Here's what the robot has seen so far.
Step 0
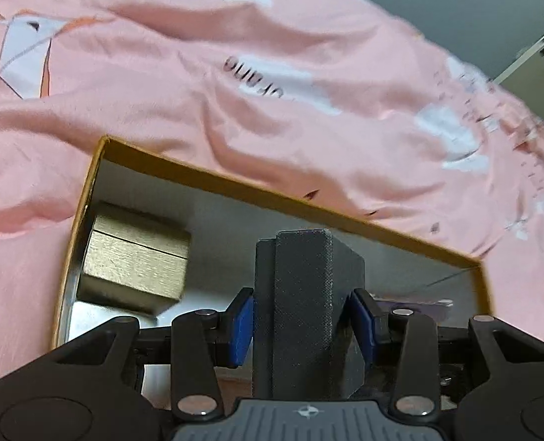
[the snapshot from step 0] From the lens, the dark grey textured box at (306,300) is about 13 cm away.
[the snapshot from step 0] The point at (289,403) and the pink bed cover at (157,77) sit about 29 cm from each other.
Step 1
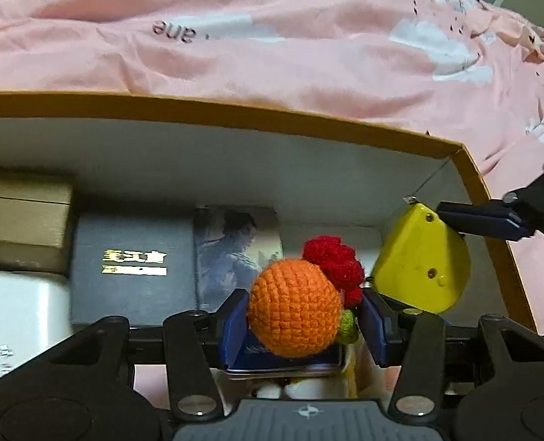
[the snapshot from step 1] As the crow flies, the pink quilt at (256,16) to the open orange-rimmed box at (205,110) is 29 cm.
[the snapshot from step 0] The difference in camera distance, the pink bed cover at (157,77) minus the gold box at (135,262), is 10 cm.
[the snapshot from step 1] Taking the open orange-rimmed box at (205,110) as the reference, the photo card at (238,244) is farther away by 7 cm.
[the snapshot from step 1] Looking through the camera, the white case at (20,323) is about 16 cm away.
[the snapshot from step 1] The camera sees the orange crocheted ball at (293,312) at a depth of 13 cm.
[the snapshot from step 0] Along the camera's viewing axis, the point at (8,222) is 17 cm out.
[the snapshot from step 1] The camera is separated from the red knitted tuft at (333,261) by 15 cm.
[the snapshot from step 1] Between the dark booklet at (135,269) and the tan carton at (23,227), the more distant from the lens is the dark booklet.
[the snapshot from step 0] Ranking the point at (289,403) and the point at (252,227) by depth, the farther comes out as the point at (252,227).
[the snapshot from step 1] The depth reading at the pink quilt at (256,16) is 39 cm.
